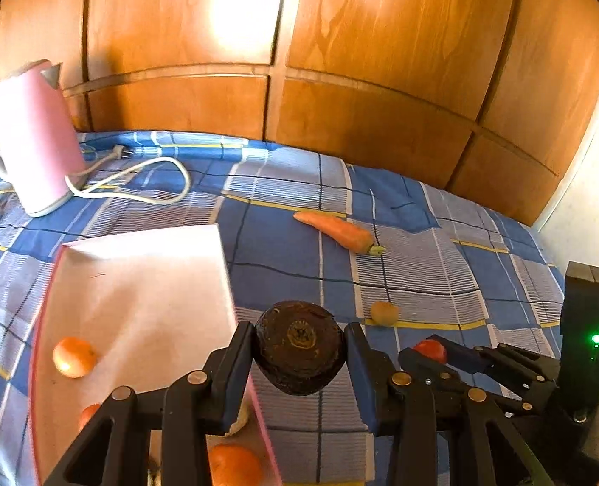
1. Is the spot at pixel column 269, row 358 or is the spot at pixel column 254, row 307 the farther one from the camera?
the spot at pixel column 254, row 307
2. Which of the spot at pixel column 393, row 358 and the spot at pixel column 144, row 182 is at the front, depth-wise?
the spot at pixel column 393, row 358
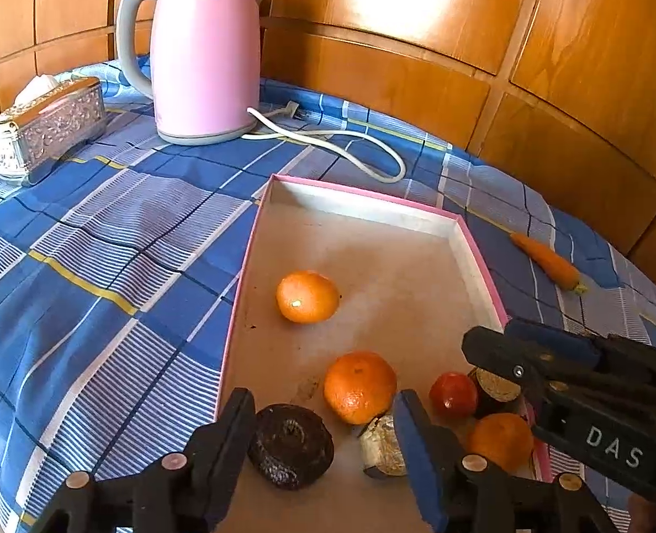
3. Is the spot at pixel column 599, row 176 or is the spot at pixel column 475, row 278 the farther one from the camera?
the spot at pixel column 599, row 176
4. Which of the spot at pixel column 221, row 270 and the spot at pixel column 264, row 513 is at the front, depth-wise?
the spot at pixel column 264, row 513
